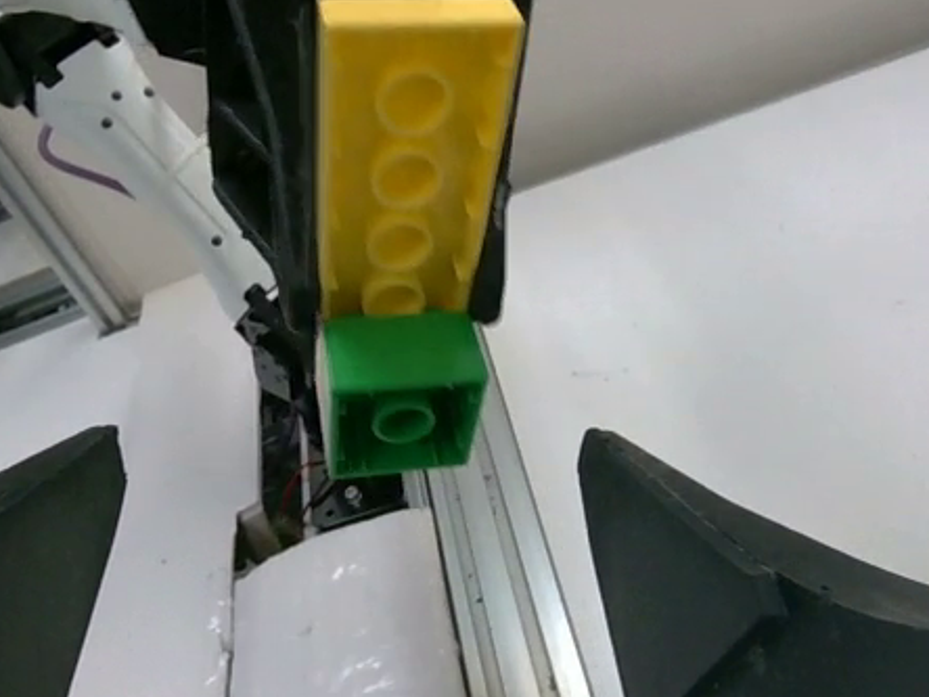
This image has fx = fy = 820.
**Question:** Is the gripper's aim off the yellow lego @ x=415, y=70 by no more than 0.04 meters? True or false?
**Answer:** false

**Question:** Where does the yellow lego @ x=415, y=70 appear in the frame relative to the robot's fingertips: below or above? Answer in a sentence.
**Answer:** The yellow lego @ x=415, y=70 appears above the robot's fingertips in the frame.

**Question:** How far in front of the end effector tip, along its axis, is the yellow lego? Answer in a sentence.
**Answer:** I'd say 0.035 meters.

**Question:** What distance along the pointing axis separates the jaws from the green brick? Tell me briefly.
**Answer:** Around 0.013 meters forward.

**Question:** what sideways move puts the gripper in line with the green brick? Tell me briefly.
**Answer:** 0.010 meters right or so.

